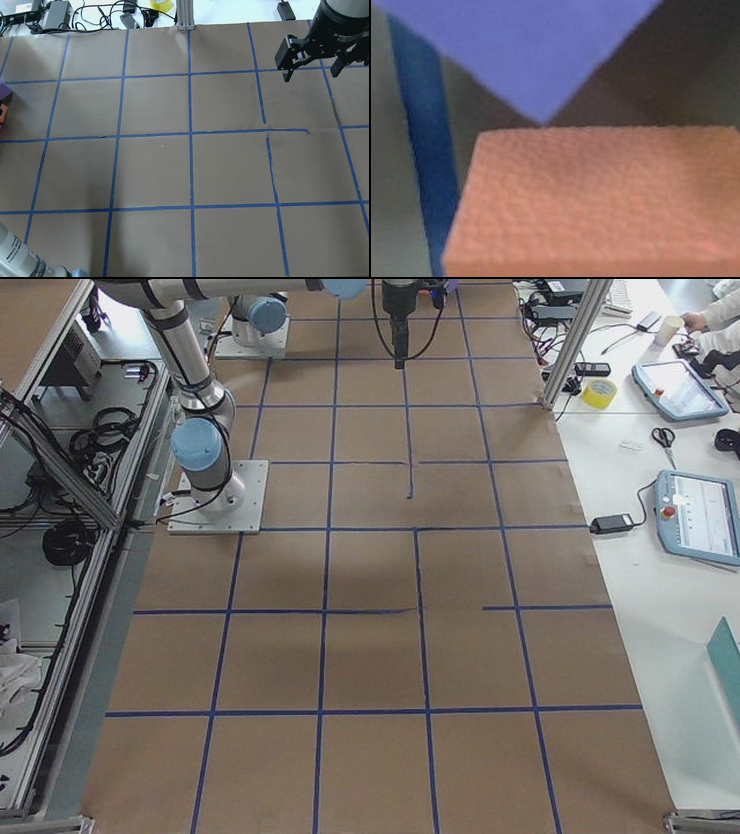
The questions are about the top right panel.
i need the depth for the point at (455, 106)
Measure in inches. ~6.1in
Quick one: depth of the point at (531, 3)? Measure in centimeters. ~8.8cm
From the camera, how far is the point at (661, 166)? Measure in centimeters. ~13.1cm
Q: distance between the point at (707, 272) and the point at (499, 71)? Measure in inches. ~1.7in
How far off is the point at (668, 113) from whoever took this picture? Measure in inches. ~6.2in
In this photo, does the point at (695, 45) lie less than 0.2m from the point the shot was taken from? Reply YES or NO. YES
